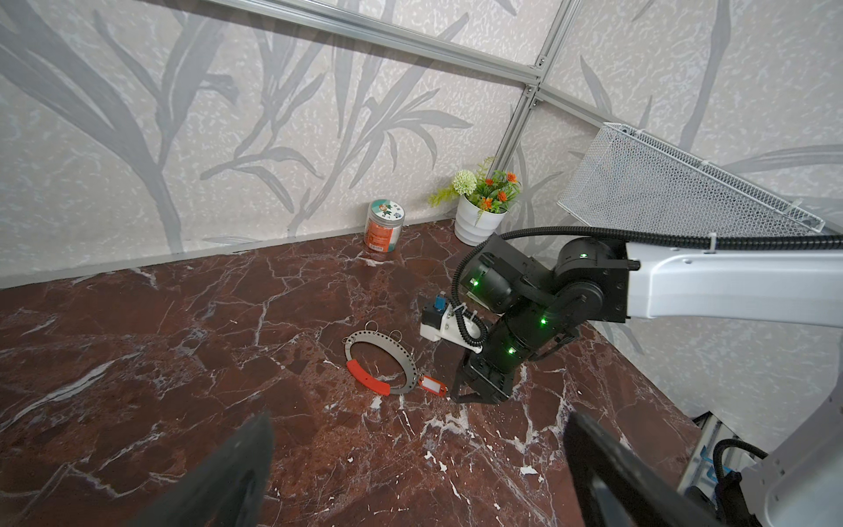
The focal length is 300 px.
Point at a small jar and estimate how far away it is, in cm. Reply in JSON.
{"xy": [384, 222], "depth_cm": 64.2}
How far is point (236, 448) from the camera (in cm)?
7.8
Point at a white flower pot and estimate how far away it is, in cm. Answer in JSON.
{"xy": [472, 229], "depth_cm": 77.4}
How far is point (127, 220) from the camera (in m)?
0.482
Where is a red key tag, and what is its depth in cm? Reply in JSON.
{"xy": [428, 383], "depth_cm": 49.0}
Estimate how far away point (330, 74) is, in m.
0.519
